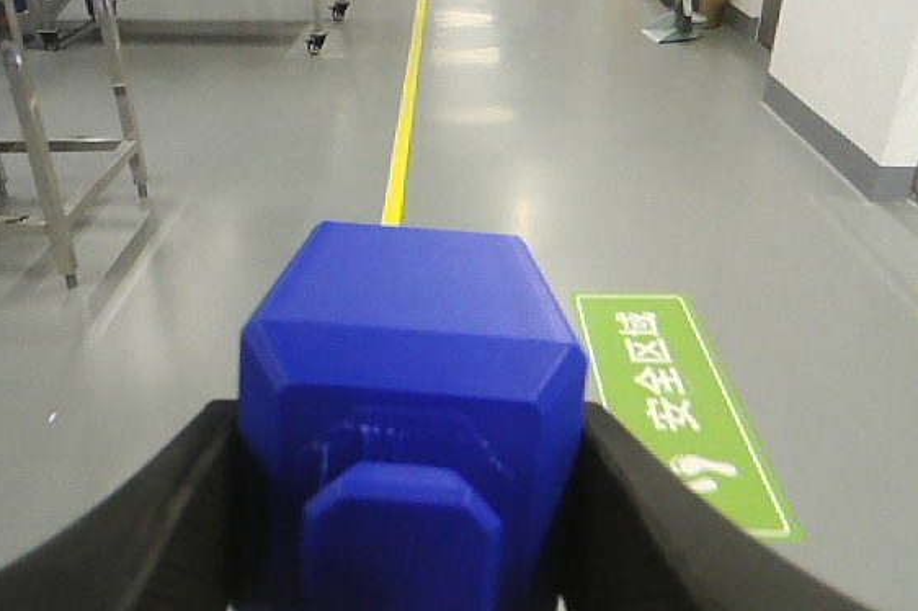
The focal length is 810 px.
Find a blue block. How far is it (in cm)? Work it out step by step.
Pixel: (410, 353)
Edges: (242, 429), (574, 454)
Size in the image = sqrt((574 - 242)**2 + (454 - 429)**2) = 333 px
True size ~ 4.4 cm
Depth = focal length * true size / size in the image = 810 * 4.4 / 333 = 10.7 cm
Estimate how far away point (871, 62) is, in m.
2.46
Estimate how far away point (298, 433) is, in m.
0.10
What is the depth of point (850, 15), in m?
2.59
